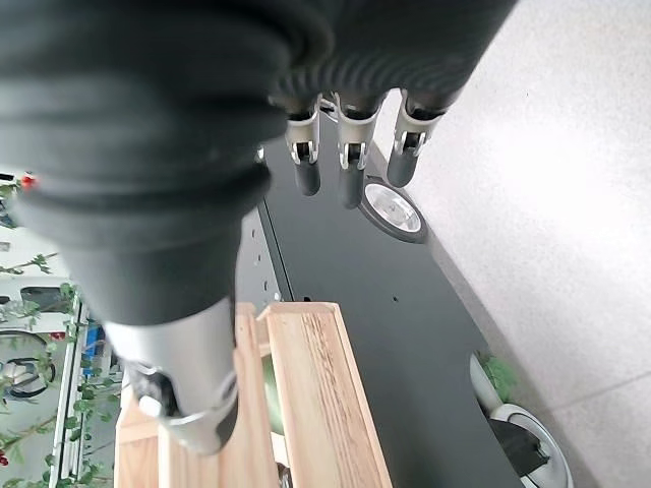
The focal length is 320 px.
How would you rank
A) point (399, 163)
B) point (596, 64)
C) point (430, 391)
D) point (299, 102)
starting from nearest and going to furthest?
point (299, 102) → point (399, 163) → point (430, 391) → point (596, 64)

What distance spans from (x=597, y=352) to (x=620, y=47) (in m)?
0.44

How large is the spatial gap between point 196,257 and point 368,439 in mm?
198

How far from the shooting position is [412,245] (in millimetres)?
643

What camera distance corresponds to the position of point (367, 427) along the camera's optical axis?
0.21 metres

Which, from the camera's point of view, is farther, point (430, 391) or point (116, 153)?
point (430, 391)

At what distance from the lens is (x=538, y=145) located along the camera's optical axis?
54.6cm

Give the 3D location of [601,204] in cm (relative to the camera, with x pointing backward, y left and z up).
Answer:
(-46.5, -42.4, 8.0)

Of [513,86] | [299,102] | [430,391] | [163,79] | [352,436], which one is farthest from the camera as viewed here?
[513,86]

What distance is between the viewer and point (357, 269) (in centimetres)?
48.6

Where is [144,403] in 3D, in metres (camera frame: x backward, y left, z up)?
(-0.070, 0.036, -0.031)

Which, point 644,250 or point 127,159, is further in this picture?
point 644,250

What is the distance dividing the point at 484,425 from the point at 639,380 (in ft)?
0.71

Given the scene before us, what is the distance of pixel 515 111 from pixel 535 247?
0.25 m

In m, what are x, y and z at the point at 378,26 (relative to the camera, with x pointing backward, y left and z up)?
(-0.063, -0.013, 0.045)

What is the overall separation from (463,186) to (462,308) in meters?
0.26

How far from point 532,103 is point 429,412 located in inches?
21.49

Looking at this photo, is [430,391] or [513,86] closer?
[430,391]

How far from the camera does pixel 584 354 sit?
1.539ft

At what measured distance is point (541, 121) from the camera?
543mm

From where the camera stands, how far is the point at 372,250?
54.7cm

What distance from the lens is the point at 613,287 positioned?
1.465ft

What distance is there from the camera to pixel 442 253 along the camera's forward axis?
2.303ft
